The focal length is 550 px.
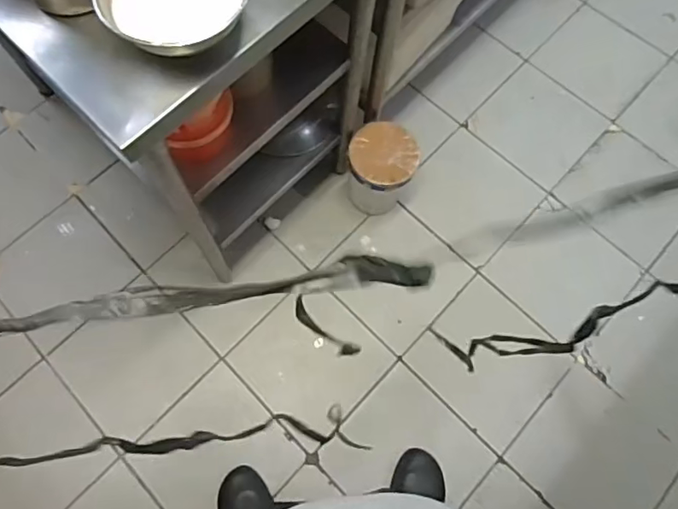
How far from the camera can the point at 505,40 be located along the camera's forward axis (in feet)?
5.733

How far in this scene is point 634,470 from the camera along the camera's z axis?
4.556 feet

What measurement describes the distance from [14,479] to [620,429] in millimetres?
1415

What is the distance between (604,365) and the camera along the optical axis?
4.726ft

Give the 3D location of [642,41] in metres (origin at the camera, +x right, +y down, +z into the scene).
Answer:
(0.949, -0.671, 1.696)

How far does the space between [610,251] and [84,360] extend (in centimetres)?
139.3

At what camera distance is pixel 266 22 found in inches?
25.94

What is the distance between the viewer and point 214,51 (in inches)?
25.39

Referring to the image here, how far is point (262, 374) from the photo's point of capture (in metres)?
1.393

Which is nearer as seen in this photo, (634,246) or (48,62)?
(48,62)

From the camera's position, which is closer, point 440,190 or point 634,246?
point 440,190

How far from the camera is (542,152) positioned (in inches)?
62.66

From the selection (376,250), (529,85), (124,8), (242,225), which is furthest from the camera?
(529,85)

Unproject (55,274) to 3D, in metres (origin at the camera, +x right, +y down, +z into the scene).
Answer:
(-0.783, 0.053, 1.479)

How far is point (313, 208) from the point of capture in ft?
4.951

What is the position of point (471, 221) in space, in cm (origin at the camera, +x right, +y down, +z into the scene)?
(36.1, -9.5, 151.5)

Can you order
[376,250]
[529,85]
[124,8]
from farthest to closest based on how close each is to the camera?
[529,85] → [376,250] → [124,8]

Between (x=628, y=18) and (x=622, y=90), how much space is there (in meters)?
0.226

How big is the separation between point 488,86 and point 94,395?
1.411m

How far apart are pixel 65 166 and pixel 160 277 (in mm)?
461

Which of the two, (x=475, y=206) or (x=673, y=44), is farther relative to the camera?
(x=673, y=44)

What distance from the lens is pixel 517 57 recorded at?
65.16 inches

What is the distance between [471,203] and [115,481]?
1122 millimetres
